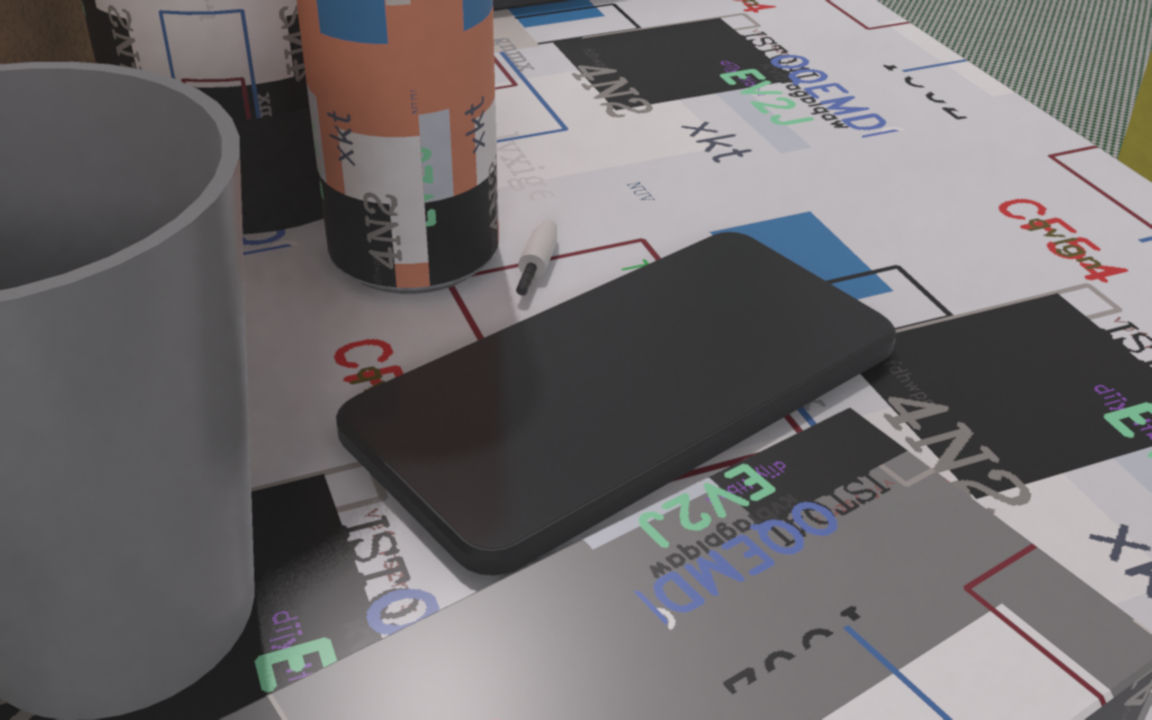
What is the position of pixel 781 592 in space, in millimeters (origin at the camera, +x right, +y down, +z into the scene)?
(31, 35, 188)

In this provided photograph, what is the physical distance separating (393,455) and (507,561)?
4.3 cm

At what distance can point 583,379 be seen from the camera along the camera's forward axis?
1.094ft

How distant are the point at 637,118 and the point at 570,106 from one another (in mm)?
27

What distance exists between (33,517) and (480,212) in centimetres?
18.3

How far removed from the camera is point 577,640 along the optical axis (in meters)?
0.180

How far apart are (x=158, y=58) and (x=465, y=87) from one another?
3.80 inches

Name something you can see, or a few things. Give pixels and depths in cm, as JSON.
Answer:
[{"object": "phone", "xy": [607, 397], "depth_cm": 32.8}]

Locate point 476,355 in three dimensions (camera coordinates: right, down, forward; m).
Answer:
(-0.027, -0.001, 0.341)

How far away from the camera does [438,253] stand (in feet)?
1.204

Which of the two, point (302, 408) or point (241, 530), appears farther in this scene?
point (302, 408)

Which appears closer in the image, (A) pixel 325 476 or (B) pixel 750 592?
(B) pixel 750 592

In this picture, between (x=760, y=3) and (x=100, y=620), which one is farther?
(x=760, y=3)

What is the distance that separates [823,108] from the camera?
0.480 m

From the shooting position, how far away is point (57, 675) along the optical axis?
245 mm

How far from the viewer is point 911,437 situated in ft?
1.080

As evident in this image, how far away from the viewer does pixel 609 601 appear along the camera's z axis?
18.6 centimetres

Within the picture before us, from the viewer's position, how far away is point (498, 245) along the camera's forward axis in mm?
391
